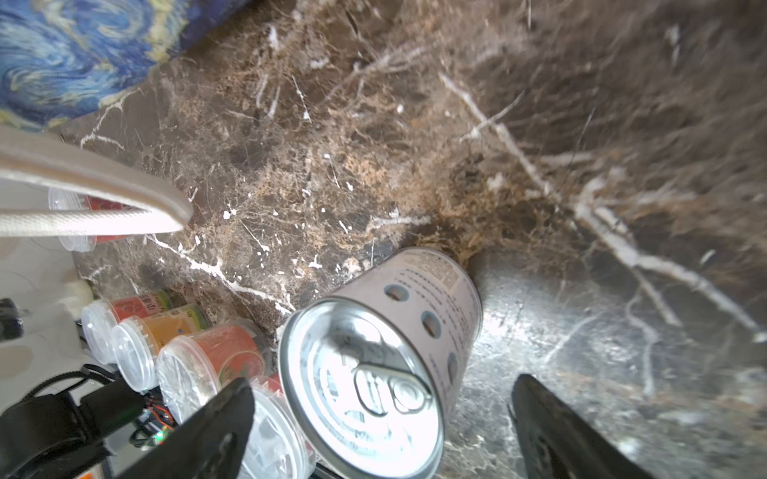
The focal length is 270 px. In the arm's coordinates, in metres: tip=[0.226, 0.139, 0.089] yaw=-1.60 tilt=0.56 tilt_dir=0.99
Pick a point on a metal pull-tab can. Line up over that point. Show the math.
Metal pull-tab can: pixel (373, 357)
Where the gripper would land: (385, 388)
Error right in the image ≈ -0.004 m
Error up in the image ≈ 0.010 m
Image right, in the arm's axes = (cos(yaw), sin(yaw)) = (cos(-1.60), sin(-1.60)) = (-0.029, -1.000)
Image up, in the arm's axes = (-sin(yaw), cos(yaw)) = (1.000, -0.029)
Move = error right × image right + error up × image up = -0.004 × (-0.029, -1.000) + 0.010 × (1.000, -0.029) = (0.010, 0.004) m
Target = tip + move = (0.226, 0.139) + (0.010, 0.004) = (0.236, 0.143) m
Length of the move = √(0.010² + 0.004²) = 0.011 m
Already lined up (within 0.02 m)? 0.011 < 0.02, so yes
